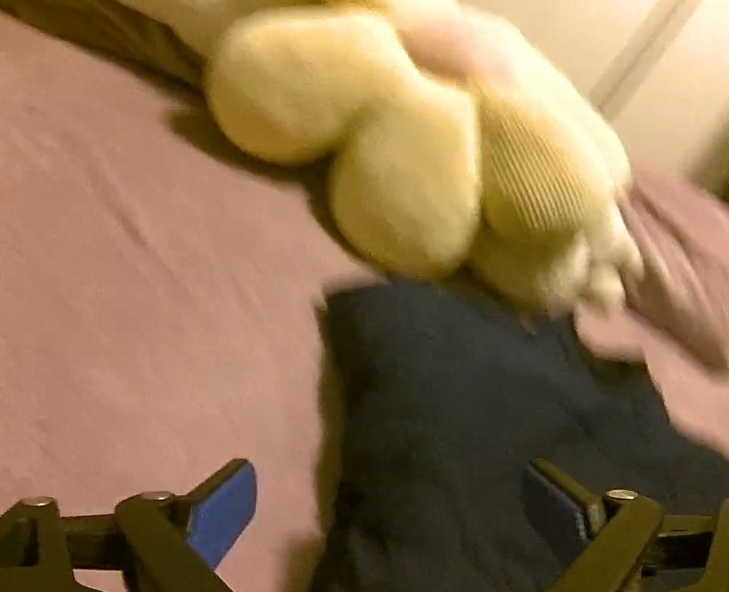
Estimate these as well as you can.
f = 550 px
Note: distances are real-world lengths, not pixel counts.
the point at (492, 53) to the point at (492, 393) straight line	39.2 cm
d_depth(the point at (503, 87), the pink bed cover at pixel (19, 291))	24.7 cm
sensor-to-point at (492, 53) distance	54.9 cm
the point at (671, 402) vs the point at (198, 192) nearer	The point at (198, 192)
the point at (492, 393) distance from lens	34.7 cm
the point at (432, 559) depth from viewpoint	25.0 cm
